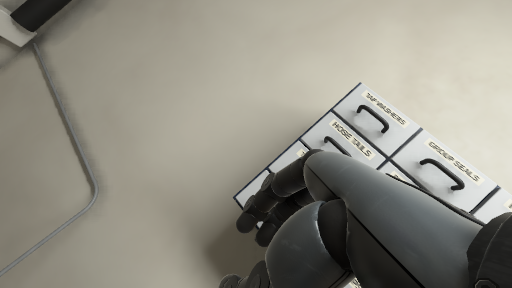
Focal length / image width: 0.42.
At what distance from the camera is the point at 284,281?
0.09m

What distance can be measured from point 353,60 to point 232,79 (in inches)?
12.56

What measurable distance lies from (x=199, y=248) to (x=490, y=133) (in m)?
0.67

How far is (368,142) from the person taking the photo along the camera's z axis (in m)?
0.37

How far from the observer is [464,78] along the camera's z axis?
503mm

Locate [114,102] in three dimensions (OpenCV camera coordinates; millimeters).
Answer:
(-436, -128, 696)

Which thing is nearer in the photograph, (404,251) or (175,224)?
(404,251)

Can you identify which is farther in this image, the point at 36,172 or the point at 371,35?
the point at 36,172

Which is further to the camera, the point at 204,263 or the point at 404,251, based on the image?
the point at 204,263

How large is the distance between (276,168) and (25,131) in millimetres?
872

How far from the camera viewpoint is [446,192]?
321 mm

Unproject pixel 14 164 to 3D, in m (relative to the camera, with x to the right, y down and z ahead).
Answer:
(-0.759, 0.064, 0.710)

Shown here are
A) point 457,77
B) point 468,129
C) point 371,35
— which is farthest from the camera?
point 371,35

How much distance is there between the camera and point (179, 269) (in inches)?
20.29

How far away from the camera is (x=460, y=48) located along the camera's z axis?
1.718 ft

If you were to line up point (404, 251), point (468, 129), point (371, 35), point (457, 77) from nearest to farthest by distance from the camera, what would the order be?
point (404, 251), point (468, 129), point (457, 77), point (371, 35)

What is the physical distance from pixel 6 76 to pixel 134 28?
539mm

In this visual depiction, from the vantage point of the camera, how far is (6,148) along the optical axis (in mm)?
736

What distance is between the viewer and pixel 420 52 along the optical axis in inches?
21.28

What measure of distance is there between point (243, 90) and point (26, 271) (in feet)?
2.45

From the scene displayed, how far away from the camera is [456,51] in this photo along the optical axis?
0.52m

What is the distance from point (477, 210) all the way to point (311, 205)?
36.1cm

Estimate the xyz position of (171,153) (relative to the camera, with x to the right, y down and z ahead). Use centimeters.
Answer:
(-22.6, 2.5, 60.4)
